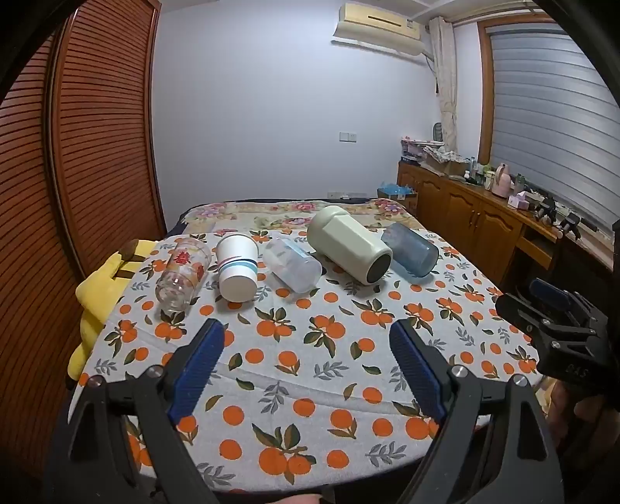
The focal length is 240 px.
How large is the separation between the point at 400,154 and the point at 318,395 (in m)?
2.59

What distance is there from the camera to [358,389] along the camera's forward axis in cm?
21.6

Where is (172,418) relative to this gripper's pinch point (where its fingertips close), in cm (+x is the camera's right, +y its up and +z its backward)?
(-4.2, -1.5, 7.8)

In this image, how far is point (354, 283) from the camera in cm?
37.6

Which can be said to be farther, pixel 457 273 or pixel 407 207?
pixel 407 207

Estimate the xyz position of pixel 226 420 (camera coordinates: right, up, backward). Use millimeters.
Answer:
(-77, -153, -176)

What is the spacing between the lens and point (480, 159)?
158.0cm

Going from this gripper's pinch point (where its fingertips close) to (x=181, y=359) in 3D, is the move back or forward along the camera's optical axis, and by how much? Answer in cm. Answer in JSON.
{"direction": "back", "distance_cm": 5.6}

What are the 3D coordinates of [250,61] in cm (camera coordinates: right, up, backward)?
(-51.3, 176.6, -156.7)

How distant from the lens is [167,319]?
278 mm

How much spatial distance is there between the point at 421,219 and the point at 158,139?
2.63 metres

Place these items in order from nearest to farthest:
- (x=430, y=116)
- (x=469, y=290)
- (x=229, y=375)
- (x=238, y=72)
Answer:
1. (x=229, y=375)
2. (x=469, y=290)
3. (x=238, y=72)
4. (x=430, y=116)

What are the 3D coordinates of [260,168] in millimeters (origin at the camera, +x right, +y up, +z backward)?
(-454, 852, -2134)

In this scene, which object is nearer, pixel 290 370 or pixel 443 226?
pixel 290 370

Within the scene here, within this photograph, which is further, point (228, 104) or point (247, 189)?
point (247, 189)

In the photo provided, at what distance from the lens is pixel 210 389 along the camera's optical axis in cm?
20.2

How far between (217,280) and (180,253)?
0.08m

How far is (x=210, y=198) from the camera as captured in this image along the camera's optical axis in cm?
219.0

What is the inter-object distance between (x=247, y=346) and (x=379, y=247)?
0.23m

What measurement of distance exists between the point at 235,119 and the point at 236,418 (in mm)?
2263

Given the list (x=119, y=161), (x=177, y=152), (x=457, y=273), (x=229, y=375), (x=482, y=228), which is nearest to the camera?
(x=229, y=375)

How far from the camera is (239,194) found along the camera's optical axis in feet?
7.31

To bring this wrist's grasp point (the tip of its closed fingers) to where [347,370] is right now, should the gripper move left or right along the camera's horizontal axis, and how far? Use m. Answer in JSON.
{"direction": "right", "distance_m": 0.044}

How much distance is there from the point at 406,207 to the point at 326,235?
1905 millimetres

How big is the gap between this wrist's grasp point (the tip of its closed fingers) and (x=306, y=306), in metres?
0.20

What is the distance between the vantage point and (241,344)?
0.852ft

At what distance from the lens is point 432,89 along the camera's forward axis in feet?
6.13
